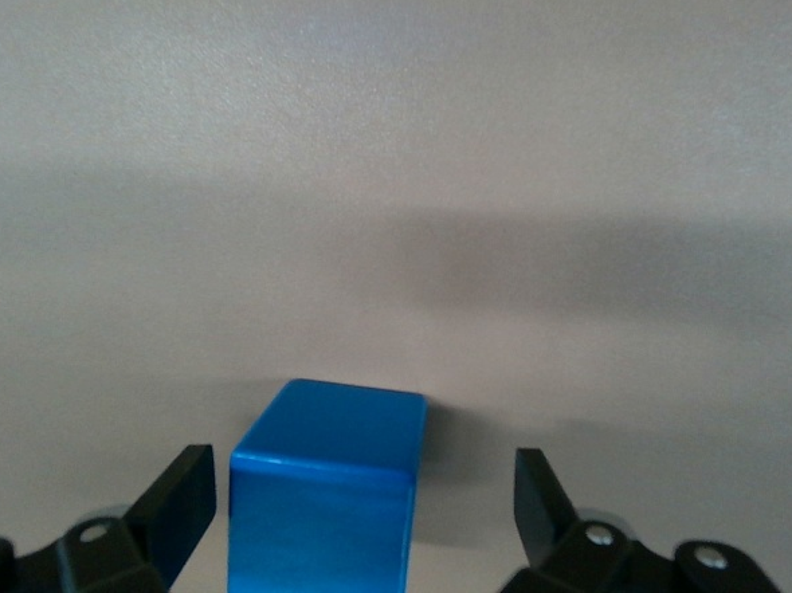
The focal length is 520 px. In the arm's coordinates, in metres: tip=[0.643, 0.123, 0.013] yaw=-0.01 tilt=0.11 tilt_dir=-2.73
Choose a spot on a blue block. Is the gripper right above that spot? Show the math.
Blue block: pixel (325, 486)
Spot straight below the gripper: (370, 462)
Error right in the picture: about -0.005 m
Error up in the picture: about 0.012 m (measured in the arm's xy plane; from this camera angle, the point appears below the landing spot)
Picture right, in the arm's axes = (cos(yaw), sin(yaw)) = (cos(-0.01), sin(-0.01)) = (1.000, -0.010)
Picture up, in the arm's axes = (-sin(yaw), cos(yaw)) = (0.010, 1.000)
Move = error right * picture right + error up * picture up = -0.005 * (1.000, -0.010) + 0.012 * (0.010, 1.000) = (-0.005, 0.012) m
Goal = tip + move = (0.643, 0.123) + (-0.005, 0.012) = (0.638, 0.135) m
Length of the move = sqrt((-0.005)^2 + 0.012^2) = 0.013 m
Lined up (within 0.02 m)? 0.013 < 0.02, so yes
